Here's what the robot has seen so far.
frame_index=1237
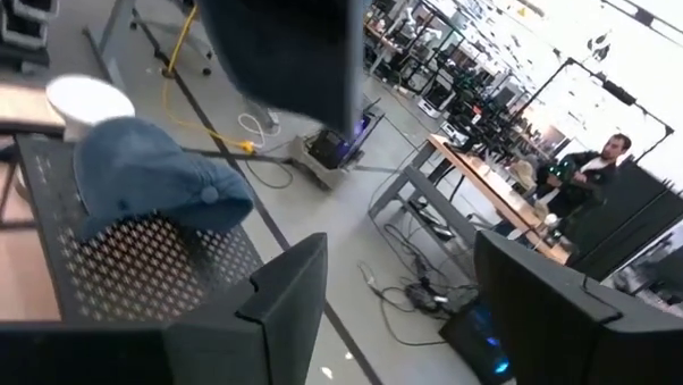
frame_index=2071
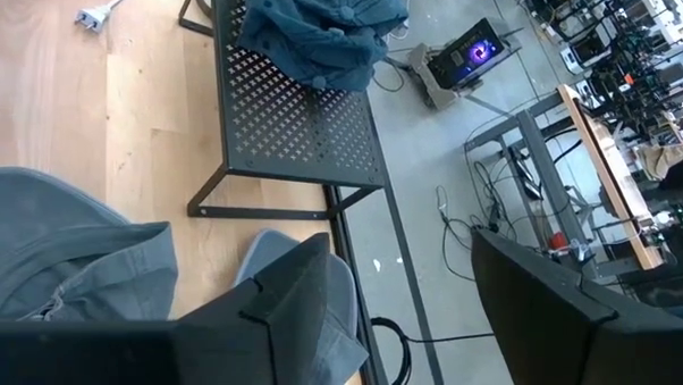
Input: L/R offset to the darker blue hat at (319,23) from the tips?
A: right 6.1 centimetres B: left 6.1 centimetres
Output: B
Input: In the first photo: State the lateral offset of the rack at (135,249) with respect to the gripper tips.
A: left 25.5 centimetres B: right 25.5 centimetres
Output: A
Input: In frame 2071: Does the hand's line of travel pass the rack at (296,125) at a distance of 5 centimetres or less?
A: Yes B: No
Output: B
